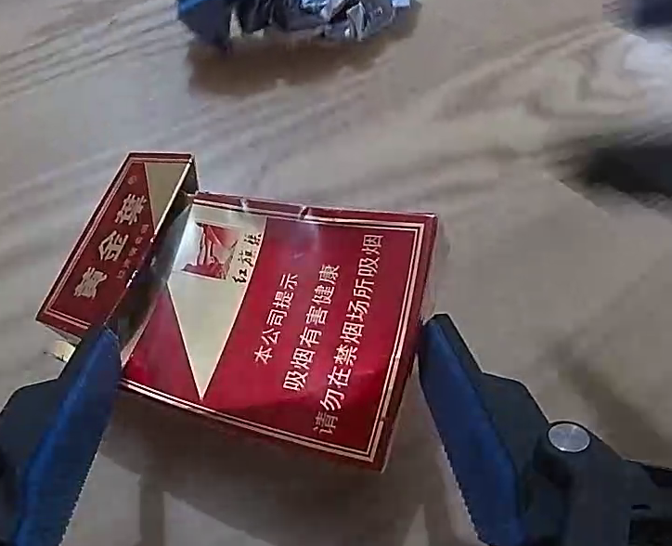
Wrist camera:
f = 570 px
> Of the surface at x=395, y=460 and the surface at x=511, y=389, which one is farther from the camera?
My answer is the surface at x=395, y=460.
> How far from the camera would you say the surface at x=482, y=84 is?
I'd say 236 millimeters.
> Give me the direct distance from the surface at x=482, y=84 to the surface at x=511, y=389.
About 176 millimeters apart.
> Is the surface at x=351, y=315 nearer than 60 millimeters to the camera or not?
no
> What's the depth to the surface at x=571, y=344?
The surface at x=571, y=344 sits about 172 millimeters away.
> Tell me the distance from the camera to the surface at x=551, y=468.
Depth: 77 millimeters.
